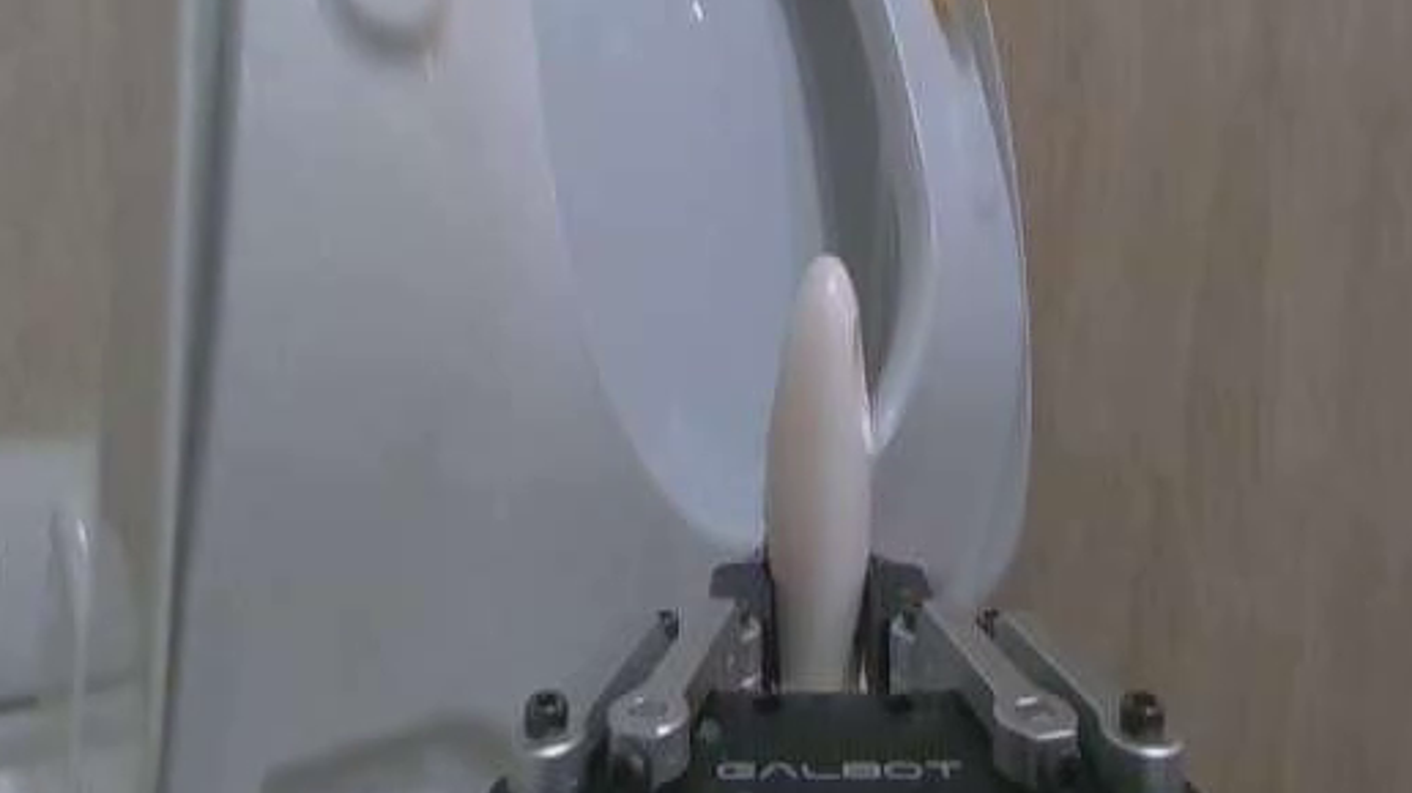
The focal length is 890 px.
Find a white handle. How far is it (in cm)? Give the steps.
Position in the image: (816, 441)
Opposite edges: (768, 471), (872, 475)
Apparent size = √((872 - 768)² + (475 - 471)²) = 104 px
Physical size ≈ 2.2 cm
Distance from the camera = focal length · physical size / apparent size = 890 · 2.2 / 104 = 18.8 cm
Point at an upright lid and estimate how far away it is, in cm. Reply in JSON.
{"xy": [444, 250], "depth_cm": 23.0}
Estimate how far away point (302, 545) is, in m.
0.209
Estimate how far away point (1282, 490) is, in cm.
68.4
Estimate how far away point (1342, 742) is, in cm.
65.2
